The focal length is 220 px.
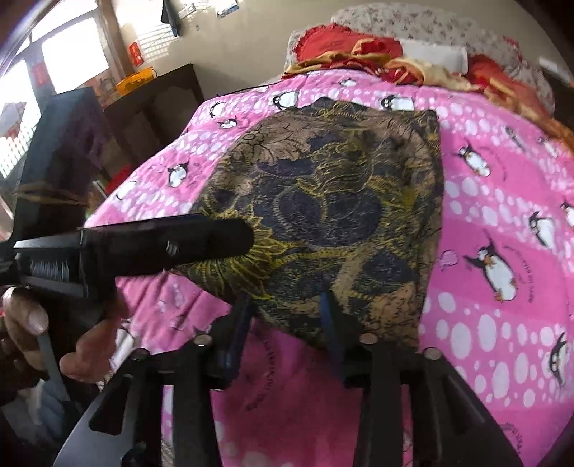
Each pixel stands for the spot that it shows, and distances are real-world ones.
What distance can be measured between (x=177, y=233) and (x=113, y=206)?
292 mm

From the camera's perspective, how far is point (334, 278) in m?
0.117

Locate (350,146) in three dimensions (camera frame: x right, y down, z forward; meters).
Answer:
(0.057, -0.087, 0.183)

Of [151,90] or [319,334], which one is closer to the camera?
[319,334]

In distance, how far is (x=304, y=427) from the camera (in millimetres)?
90

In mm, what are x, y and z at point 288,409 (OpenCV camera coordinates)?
(1, 95, 99)

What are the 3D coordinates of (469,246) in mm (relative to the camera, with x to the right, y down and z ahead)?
(141, 4, 129)

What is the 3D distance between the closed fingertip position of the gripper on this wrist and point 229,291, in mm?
38

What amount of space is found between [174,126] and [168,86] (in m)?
0.535

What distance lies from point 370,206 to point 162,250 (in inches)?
4.63

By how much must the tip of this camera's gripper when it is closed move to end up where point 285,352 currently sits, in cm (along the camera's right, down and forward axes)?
(-0.2, 3.1, -0.6)

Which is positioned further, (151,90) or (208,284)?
(151,90)

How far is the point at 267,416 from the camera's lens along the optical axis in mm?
97

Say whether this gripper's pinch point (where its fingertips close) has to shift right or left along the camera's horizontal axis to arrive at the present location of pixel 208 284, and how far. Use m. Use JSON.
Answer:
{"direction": "left", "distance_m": 0.054}

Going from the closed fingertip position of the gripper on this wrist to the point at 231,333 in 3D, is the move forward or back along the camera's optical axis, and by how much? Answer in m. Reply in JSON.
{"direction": "back", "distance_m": 0.049}

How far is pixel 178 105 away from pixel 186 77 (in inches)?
10.40

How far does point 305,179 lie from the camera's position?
0.567 ft

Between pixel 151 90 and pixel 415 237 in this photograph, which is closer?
pixel 415 237

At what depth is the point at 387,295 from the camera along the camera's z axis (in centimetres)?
10.0

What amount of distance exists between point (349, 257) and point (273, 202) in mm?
76

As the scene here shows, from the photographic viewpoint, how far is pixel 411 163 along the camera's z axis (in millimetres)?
148

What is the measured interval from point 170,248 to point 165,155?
0.324 m

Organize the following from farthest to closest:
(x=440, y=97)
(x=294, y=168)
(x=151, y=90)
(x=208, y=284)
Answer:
(x=151, y=90)
(x=440, y=97)
(x=294, y=168)
(x=208, y=284)

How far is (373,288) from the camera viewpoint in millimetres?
105

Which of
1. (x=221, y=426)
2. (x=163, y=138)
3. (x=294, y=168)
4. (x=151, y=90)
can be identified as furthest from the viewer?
(x=163, y=138)

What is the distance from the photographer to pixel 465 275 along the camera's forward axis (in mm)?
119

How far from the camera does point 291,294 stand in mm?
121
